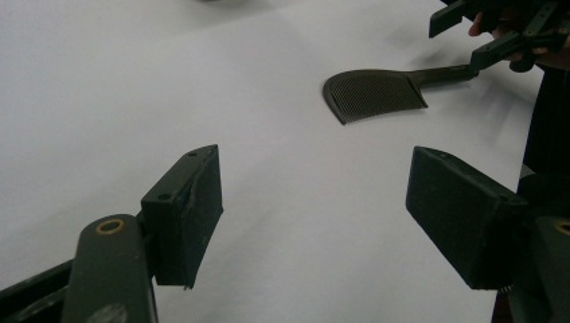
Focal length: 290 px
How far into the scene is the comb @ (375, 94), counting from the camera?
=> Roughly 26.2 centimetres.
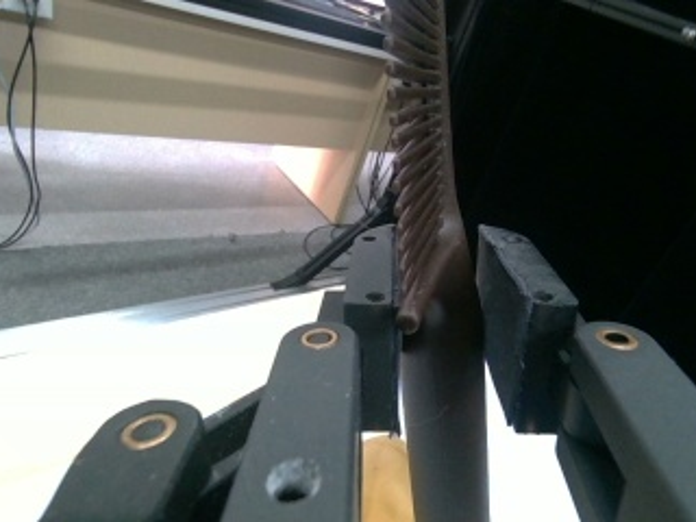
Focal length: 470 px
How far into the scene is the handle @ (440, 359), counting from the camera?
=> Roughly 9.2 centimetres.
